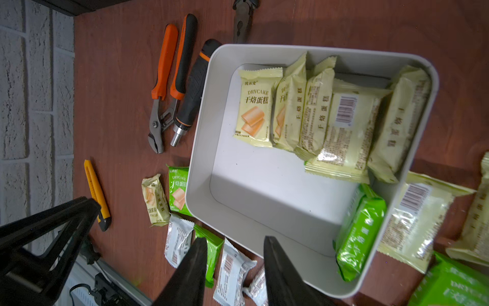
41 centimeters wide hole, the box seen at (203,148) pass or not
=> Yep
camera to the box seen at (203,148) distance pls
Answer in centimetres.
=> 22.3 centimeters
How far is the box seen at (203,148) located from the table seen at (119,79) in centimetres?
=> 28.3 centimeters
